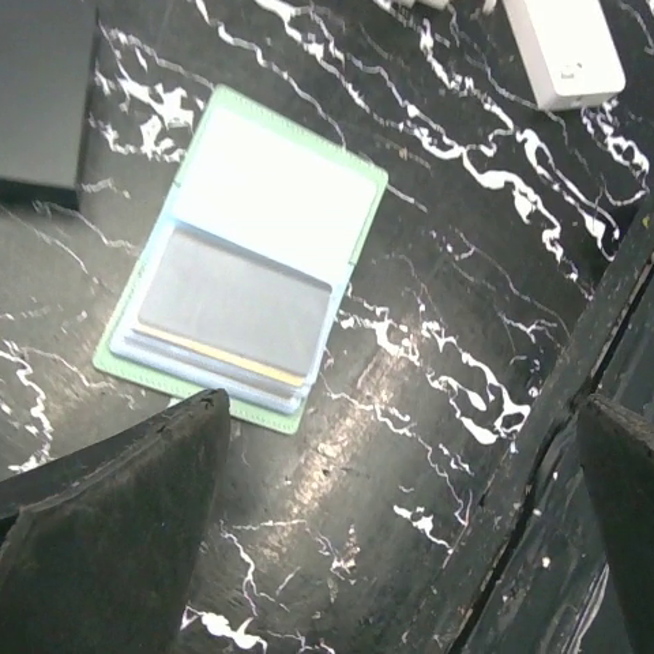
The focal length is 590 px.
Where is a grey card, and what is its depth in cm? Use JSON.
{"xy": [235, 303], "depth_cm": 29.4}
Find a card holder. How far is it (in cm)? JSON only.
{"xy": [252, 259], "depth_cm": 30.3}
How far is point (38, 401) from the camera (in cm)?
26.7
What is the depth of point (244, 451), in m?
0.300
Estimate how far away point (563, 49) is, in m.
0.416
